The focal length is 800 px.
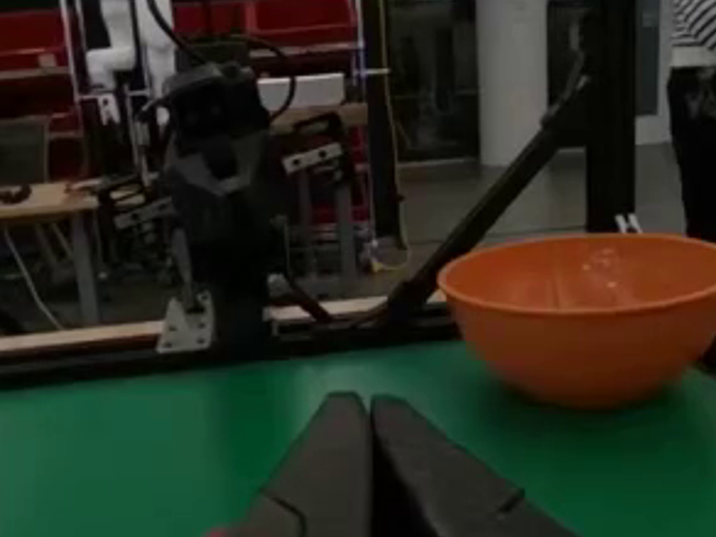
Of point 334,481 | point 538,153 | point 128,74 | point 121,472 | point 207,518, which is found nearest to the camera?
point 334,481

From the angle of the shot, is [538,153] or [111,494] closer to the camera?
[111,494]

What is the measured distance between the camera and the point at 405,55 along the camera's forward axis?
16.367 ft

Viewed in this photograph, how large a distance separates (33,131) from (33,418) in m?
2.781

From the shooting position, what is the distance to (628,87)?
76.5cm

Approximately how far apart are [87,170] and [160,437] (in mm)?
3070

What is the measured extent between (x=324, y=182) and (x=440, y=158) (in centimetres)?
453.0

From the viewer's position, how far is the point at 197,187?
538 mm

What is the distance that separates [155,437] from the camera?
599 millimetres

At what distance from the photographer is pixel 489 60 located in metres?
5.023

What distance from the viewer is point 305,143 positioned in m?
0.610

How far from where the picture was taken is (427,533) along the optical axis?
0.243ft

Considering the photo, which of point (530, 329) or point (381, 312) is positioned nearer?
point (530, 329)

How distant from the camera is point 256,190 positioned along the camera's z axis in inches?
21.43

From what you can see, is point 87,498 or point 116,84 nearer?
point 87,498

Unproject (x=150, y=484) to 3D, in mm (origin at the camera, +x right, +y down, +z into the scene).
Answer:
(-141, 146, 525)

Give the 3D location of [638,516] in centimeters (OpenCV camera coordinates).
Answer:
(15.8, 14.0, 45.1)

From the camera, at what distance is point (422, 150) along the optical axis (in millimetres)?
5058

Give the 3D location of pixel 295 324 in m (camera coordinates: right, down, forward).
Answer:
(-0.065, 0.057, 0.802)

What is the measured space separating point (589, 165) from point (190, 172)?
16.25 inches

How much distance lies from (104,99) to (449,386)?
2.404 m

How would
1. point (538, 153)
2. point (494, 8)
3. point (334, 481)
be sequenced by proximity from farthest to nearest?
1. point (494, 8)
2. point (538, 153)
3. point (334, 481)

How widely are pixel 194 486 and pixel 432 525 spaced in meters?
0.479
